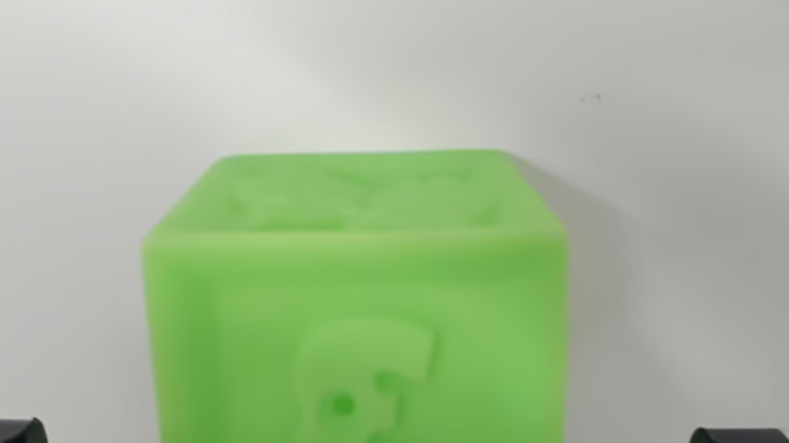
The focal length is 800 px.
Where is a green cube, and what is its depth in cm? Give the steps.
Pixel: (359, 310)
Edge pixels: (156, 378), (564, 372)
Size in pixels = √((564 - 156)² + (378 - 372)²) = 408 px
Actual size ≈ 5.4 cm
Distance = focal length · actual size / size in pixels = 800 · 5.4 / 408 = 10.6 cm
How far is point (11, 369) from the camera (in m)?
0.158
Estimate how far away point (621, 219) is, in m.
0.150
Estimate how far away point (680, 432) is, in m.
0.162
